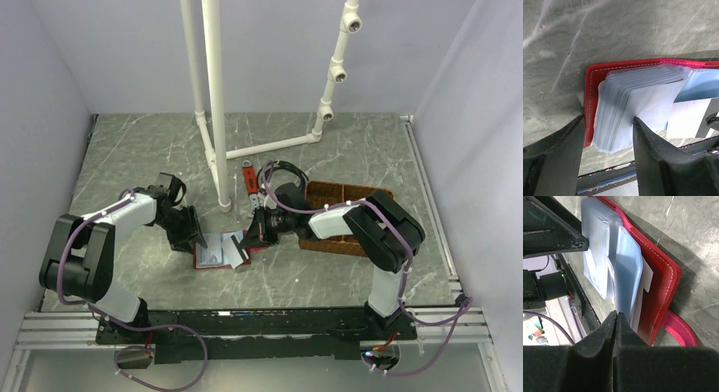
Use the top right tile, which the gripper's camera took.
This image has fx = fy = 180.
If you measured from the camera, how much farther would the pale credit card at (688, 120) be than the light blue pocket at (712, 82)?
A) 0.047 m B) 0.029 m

B

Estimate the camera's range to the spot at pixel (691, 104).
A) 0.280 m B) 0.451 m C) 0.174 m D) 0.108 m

C

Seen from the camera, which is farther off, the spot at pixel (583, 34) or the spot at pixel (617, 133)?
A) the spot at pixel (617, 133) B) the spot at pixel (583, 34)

A

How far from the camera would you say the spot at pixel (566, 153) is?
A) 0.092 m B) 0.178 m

A

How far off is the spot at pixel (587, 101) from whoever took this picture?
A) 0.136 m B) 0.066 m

A

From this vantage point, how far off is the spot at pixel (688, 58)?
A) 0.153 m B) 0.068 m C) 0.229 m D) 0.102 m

A

